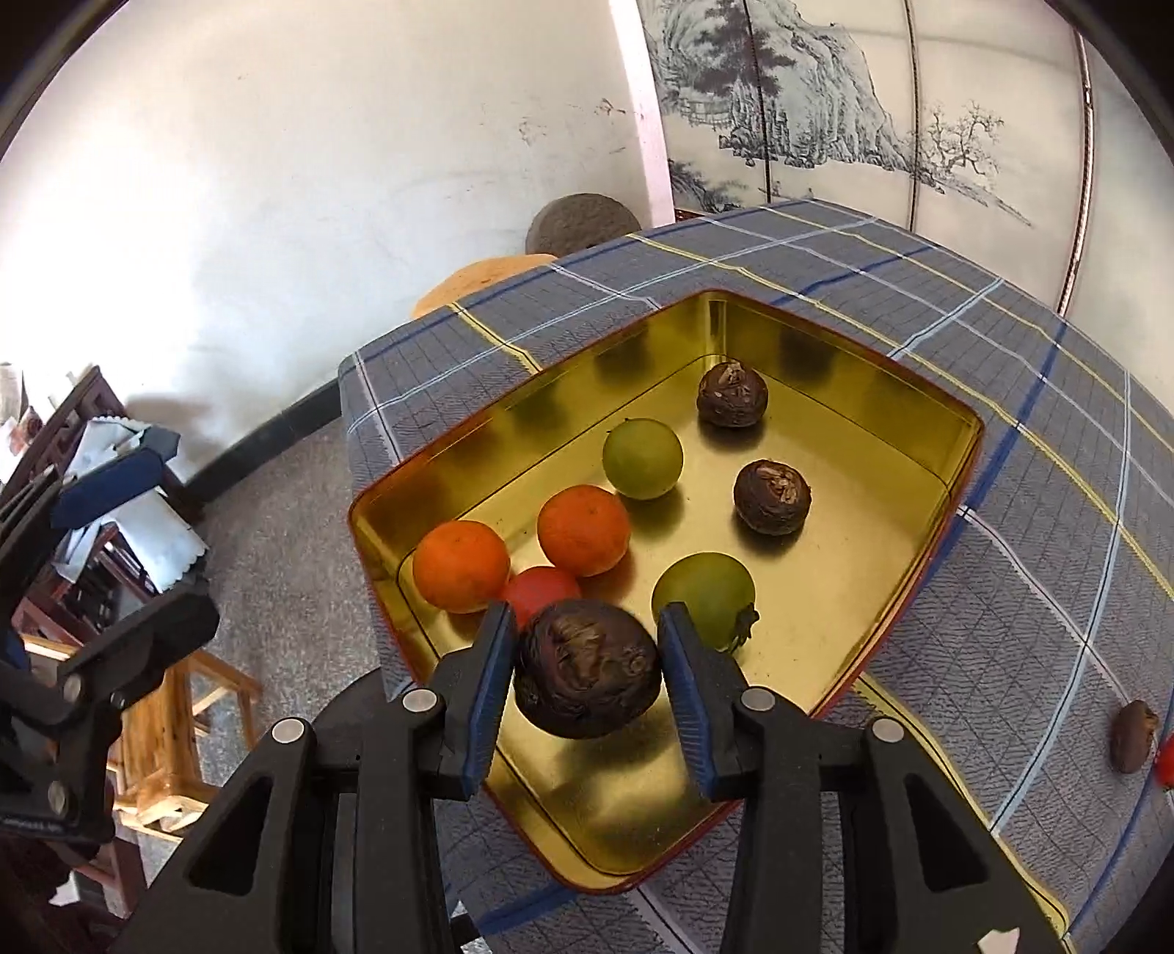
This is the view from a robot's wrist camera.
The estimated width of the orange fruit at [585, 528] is 3.6 centimetres.
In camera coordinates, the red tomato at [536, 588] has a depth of 15.8 centimetres.
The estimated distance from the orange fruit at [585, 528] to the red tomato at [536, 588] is 3.0 centimetres.
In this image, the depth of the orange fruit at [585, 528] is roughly 17.0 centimetres.
